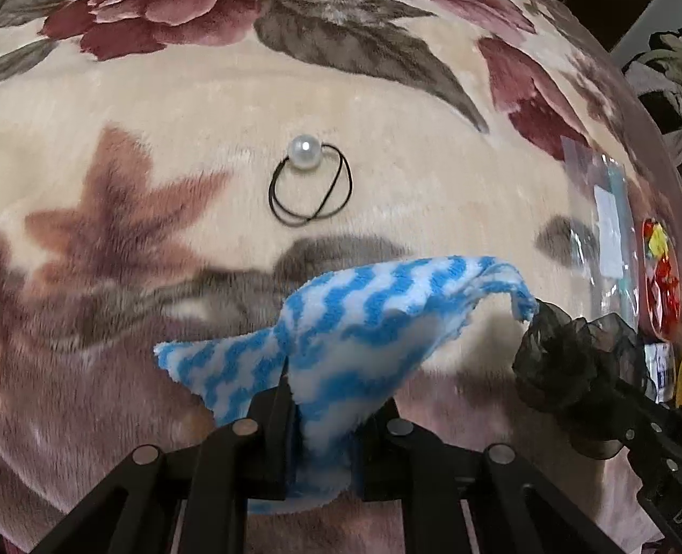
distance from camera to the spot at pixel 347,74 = 273 millimeters
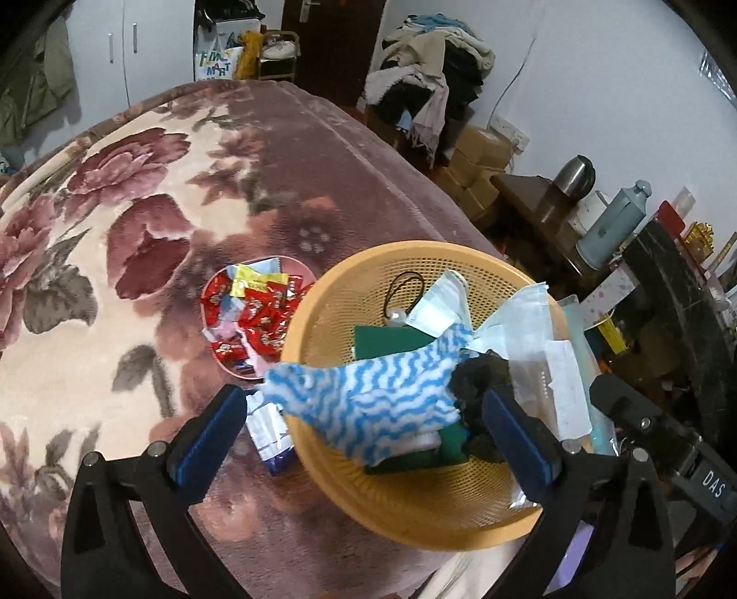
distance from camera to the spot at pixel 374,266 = 266 millimeters
